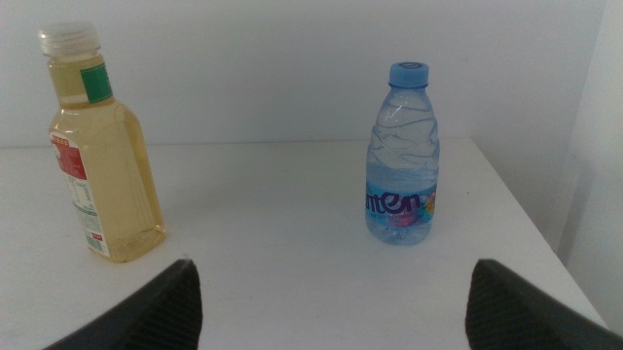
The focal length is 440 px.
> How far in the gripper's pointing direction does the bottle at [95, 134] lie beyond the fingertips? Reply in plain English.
Around 0.235 m forward.
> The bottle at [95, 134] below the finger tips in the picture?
No.
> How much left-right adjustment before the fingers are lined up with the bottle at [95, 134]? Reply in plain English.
0.177 m left, approximately.
